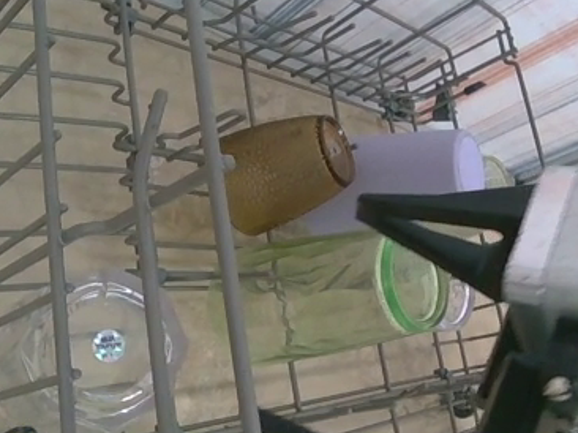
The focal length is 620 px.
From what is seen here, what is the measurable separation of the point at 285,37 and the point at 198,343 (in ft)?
1.091

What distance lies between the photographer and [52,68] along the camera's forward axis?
426 mm

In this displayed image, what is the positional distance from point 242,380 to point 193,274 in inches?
11.72

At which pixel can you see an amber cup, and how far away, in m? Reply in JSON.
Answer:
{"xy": [283, 173], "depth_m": 0.396}

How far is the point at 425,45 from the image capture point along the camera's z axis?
65.7 centimetres

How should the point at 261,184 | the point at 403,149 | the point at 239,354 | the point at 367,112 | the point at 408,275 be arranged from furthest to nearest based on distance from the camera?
the point at 367,112
the point at 403,149
the point at 261,184
the point at 408,275
the point at 239,354

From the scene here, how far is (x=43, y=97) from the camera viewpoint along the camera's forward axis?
0.233 metres

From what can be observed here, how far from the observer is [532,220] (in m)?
0.145

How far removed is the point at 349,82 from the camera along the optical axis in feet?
2.182

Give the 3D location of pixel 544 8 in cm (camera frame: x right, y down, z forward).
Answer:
(26.5, -21.5, 62.6)

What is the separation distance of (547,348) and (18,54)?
0.384 metres

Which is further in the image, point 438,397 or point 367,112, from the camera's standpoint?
point 367,112

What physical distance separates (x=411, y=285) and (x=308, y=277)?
59mm

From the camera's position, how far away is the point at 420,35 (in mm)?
637

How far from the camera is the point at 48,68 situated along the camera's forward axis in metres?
0.239

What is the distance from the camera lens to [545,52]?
695 mm

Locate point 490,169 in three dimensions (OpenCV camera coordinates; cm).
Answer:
(16.7, -3.8, 50.0)

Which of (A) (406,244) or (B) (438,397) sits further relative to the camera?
(B) (438,397)
